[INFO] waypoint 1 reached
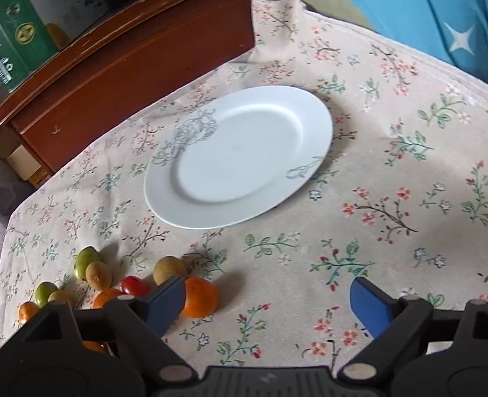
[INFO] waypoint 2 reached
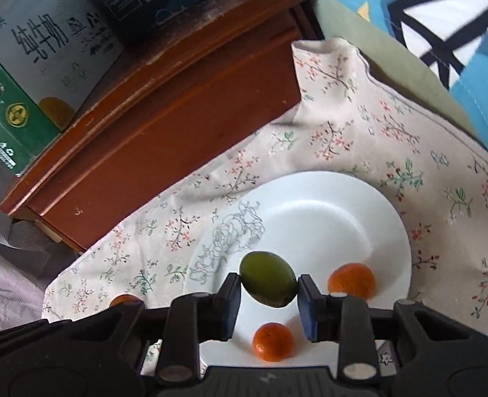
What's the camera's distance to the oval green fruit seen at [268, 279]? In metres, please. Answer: 0.140
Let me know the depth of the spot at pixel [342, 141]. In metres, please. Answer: 0.317
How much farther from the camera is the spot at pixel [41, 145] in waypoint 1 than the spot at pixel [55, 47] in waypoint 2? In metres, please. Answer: 0.101
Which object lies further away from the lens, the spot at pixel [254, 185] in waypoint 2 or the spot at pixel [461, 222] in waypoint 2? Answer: spot at pixel [254, 185] in waypoint 2
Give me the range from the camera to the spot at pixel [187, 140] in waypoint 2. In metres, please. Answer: 0.376
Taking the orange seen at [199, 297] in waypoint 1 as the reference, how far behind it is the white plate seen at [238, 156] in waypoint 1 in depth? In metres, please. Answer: 0.108
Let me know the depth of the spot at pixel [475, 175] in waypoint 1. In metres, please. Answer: 0.196
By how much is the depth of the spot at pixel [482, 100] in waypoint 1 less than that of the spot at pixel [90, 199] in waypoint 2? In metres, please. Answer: 0.240
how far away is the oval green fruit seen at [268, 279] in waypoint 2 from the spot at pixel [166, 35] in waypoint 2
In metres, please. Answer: 0.341
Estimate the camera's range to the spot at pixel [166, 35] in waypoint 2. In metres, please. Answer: 0.351
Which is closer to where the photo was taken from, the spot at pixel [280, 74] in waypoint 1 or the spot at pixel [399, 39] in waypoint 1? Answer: spot at pixel [399, 39] in waypoint 1
